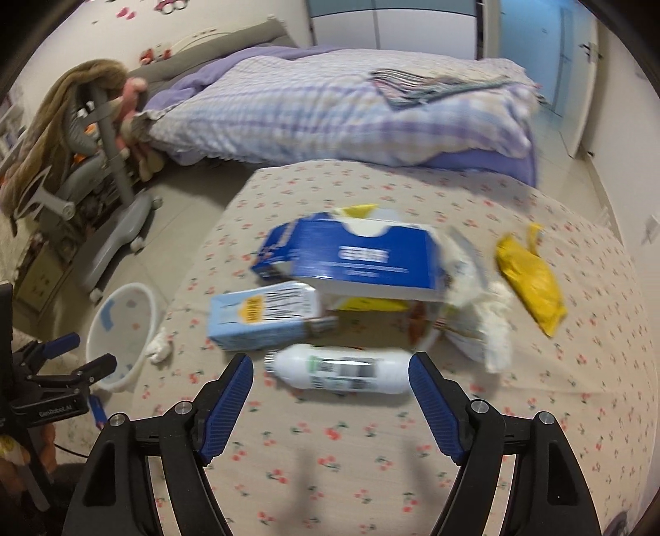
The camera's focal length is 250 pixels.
Query: Report the depth value at the white bin. Answer in a sentence.
Result: Its depth is about 14.5 inches.
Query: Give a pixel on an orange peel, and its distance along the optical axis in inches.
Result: No orange peel in view, so I can't say.
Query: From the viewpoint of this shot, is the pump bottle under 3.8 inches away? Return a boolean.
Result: No pump bottle in view, so I can't say.
Query: Distance of the spot at (492, 327) relative to the white bottle at (342, 373)? Answer in a sentence.
Result: It comes to 4.7 inches.
